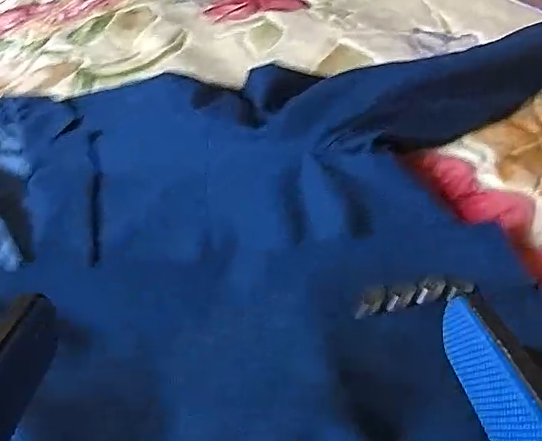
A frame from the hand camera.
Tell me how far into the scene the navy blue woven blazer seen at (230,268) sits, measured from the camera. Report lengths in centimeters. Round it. ~27 cm.
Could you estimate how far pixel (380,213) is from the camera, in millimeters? ~277 mm.
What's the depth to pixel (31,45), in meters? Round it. ~0.58 m.
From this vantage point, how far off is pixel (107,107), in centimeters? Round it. ~39 cm.
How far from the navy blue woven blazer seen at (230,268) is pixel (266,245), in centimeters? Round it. ~2 cm.
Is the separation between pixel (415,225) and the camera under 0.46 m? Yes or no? Yes.
